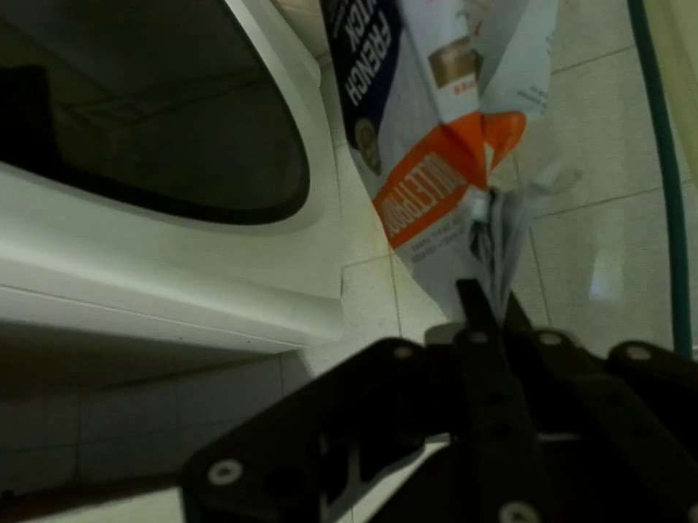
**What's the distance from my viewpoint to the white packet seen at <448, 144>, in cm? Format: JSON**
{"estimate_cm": 14.2}

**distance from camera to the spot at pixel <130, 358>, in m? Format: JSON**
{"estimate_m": 0.347}

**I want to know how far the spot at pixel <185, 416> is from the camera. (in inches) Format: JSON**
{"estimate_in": 18.3}

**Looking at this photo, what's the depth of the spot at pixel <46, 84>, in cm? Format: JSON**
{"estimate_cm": 20.7}

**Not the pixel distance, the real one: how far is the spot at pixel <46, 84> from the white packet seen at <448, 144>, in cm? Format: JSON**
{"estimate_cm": 15.7}

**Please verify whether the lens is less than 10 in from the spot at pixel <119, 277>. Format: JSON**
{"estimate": true}

